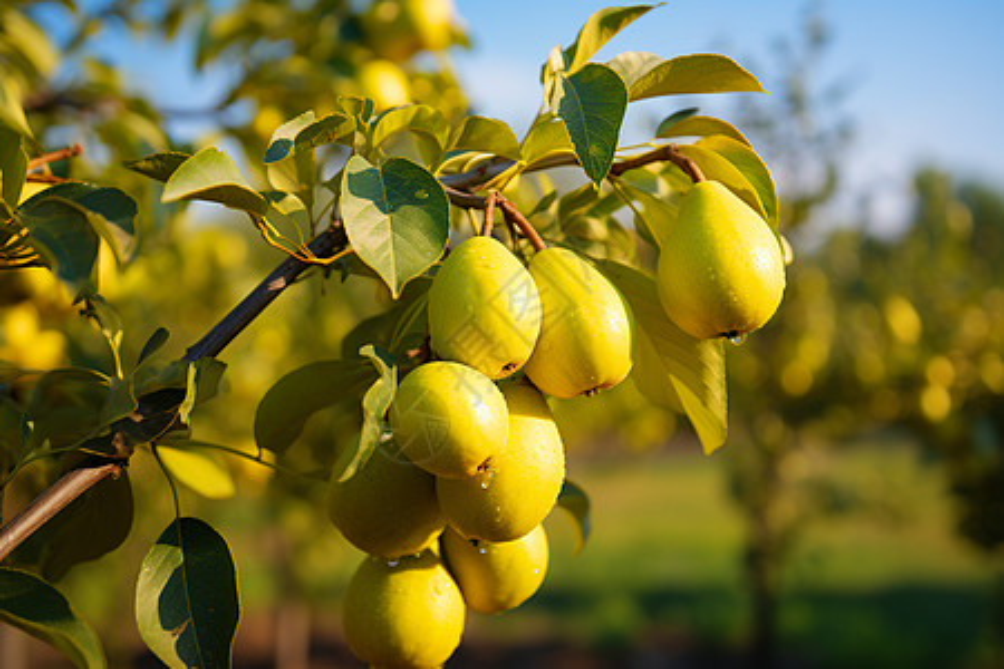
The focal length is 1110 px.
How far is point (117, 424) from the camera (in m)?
0.515
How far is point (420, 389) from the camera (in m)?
0.471
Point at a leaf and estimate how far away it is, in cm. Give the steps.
Pixel: (677, 357)
Opposite edges: (610, 262), (723, 442)
Size in the image = √((723 − 610)² + (442 − 262)²) = 213 px
Actual size ≈ 11.1 cm
Depth = focal length × actual size ÷ size in the image = 1110 × 11.1 ÷ 213 = 57.8 cm
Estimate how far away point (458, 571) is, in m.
0.574
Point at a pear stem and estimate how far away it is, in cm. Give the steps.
Pixel: (659, 159)
Opposite edges: (614, 163), (697, 163)
Size in the image = 697 − 614 = 83 px
Actual size ≈ 4.2 cm
Depth = focal length × actual size ÷ size in the image = 1110 × 4.2 ÷ 83 = 56.2 cm
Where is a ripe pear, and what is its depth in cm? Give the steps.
Pixel: (512, 476)
Opposite edges: (474, 538), (549, 409)
Size in the image = √((549 − 474)² + (538 − 409)²) = 149 px
Actual size ≈ 6.8 cm
Depth = focal length × actual size ÷ size in the image = 1110 × 6.8 ÷ 149 = 50.7 cm
